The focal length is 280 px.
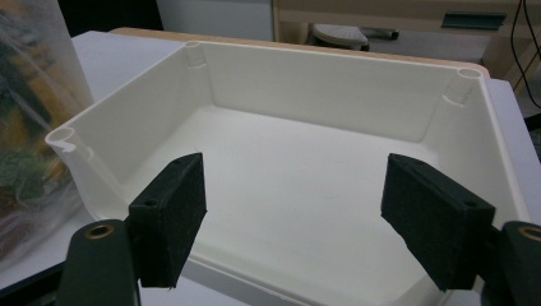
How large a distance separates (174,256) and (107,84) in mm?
439

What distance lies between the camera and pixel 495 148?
0.545 feet

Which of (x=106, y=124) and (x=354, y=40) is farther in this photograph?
(x=354, y=40)

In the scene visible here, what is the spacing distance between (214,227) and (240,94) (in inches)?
6.71

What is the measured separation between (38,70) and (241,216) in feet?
0.690

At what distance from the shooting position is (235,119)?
1.095 feet

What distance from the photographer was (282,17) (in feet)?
4.729

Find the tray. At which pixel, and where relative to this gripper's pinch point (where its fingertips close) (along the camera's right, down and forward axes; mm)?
[331, 109], offset (57, -54, 187)

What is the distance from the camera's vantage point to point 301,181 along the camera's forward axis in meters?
0.255

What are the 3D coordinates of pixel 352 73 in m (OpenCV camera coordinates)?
(0.081, -0.078, 0.270)

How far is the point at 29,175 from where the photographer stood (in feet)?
0.733

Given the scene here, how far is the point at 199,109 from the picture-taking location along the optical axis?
349mm

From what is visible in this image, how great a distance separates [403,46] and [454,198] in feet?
6.700

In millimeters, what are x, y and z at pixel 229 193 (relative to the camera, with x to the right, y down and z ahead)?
(-37, 36, 250)

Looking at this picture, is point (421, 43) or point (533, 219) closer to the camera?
point (533, 219)

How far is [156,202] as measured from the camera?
0.223 feet

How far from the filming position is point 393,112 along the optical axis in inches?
10.88

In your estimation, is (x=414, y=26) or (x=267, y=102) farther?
(x=414, y=26)
